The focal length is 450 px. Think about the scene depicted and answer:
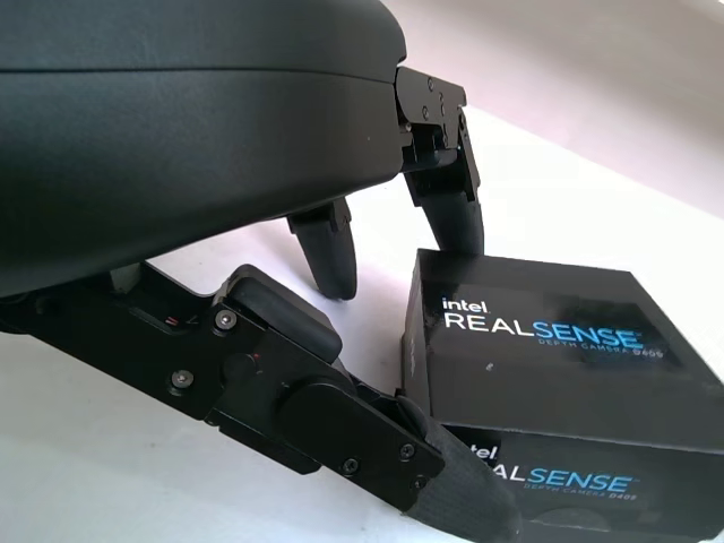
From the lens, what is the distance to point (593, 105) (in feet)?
1.59

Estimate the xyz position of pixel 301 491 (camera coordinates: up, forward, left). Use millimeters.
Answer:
(-74, 146, 20)

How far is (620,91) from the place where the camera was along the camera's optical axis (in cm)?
47.9

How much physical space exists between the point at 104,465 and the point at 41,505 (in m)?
0.02

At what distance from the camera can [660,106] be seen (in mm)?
487

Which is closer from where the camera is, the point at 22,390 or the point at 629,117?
the point at 22,390

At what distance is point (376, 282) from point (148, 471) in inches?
4.84

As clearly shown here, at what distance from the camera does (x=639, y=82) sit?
0.48 metres

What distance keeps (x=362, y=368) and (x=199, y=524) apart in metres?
0.08

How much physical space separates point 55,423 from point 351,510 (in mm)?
96

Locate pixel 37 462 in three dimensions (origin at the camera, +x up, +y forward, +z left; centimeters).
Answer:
(-5.4, 12.2, 9.0)

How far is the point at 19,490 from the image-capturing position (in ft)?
0.38

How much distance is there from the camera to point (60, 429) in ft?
0.43

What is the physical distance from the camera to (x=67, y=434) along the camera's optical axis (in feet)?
0.43

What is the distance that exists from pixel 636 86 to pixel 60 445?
0.58m

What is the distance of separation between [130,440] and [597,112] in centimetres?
53.1

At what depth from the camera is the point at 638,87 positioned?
478 mm

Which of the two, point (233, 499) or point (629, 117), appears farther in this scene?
point (629, 117)

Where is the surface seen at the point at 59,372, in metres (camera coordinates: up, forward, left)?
(-0.034, 0.141, 0.097)

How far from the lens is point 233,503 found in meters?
0.14
